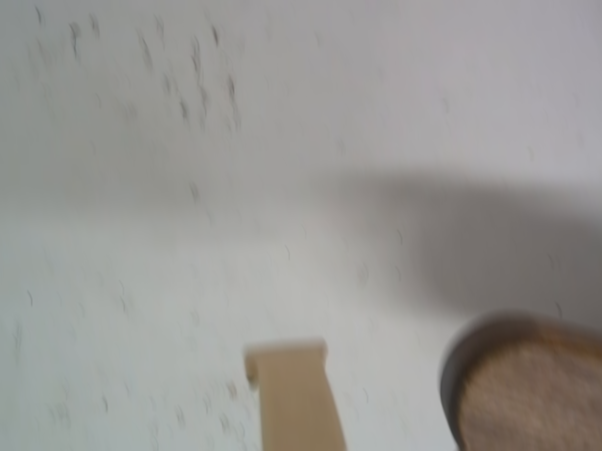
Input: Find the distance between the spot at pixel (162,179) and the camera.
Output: 0.239 m
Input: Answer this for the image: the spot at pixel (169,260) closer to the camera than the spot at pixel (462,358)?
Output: no
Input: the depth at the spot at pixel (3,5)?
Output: 0.253 m
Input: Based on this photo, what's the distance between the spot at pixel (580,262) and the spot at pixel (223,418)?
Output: 0.187 m
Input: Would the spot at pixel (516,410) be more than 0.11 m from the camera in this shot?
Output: yes
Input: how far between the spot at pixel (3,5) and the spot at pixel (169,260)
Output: 0.156 m
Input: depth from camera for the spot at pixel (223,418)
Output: 0.227 m
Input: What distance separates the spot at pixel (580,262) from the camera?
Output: 0.223 m
